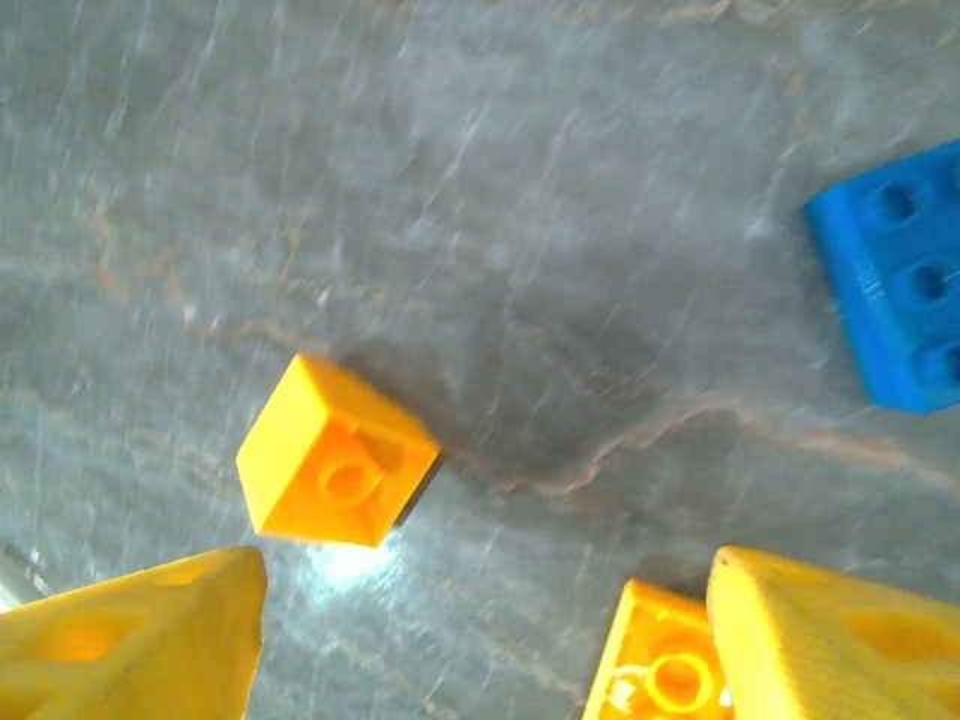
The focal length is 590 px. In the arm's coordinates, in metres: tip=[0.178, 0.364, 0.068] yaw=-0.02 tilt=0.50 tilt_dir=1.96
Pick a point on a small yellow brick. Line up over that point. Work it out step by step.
Small yellow brick: at (338, 453)
Spot straight below the gripper: (533, 498)
Error right in the picture ≈ -0.040 m
Error up in the picture ≈ 0.014 m
Picture right, in the arm's axes = (cos(yaw), sin(yaw)) = (cos(-0.02), sin(-0.02)) = (1.000, -0.020)
Picture up, in the arm's axes = (-sin(yaw), cos(yaw)) = (0.020, 1.000)
Move = error right × picture right + error up × picture up = -0.040 × (1.000, -0.020) + 0.014 × (0.020, 1.000) = (-0.040, 0.015) m
Goal = tip + move = (0.178, 0.364) + (-0.040, 0.015) = (0.138, 0.379) m
Length of the move = √((-0.040)² + 0.015²) = 0.043 m
Lined up to begin with (within 0.02 m)? 0.043 ≥ 0.02, so no
